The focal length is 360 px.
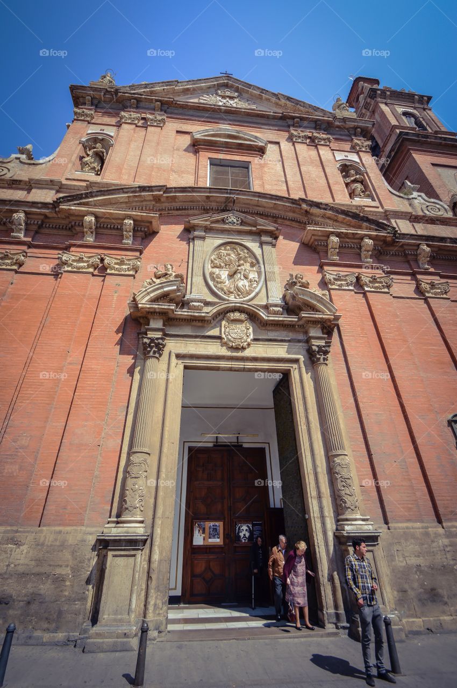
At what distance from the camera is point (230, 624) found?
6762mm

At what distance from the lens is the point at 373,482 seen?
7.57 meters

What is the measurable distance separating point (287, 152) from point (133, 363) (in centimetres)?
1123

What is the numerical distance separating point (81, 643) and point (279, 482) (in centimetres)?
630

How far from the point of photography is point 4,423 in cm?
728

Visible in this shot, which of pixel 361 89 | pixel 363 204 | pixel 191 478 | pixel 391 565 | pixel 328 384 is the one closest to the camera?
pixel 391 565

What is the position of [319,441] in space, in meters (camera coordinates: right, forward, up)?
(2.00, 7.85, -2.14)

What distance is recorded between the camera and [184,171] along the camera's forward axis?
506 inches

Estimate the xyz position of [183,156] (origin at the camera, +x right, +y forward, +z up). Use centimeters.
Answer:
(-169, 1337, 707)

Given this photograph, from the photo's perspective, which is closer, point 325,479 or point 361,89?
point 325,479

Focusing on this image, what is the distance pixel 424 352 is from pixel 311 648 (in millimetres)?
7435

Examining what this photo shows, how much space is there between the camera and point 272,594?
7.62 meters

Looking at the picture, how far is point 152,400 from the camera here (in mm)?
7609

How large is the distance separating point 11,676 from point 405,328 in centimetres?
1071

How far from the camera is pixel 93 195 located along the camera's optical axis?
10547 millimetres

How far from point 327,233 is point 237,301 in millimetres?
4141

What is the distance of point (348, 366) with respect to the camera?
29.4ft

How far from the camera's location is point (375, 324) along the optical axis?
9.86 metres

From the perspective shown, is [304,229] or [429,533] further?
[304,229]

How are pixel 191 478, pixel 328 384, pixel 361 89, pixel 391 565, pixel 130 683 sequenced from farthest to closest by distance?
pixel 361 89, pixel 191 478, pixel 328 384, pixel 391 565, pixel 130 683

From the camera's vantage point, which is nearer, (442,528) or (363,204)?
(442,528)

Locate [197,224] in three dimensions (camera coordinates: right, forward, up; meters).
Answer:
(-0.96, 10.80, 3.62)

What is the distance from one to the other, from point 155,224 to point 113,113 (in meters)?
7.12
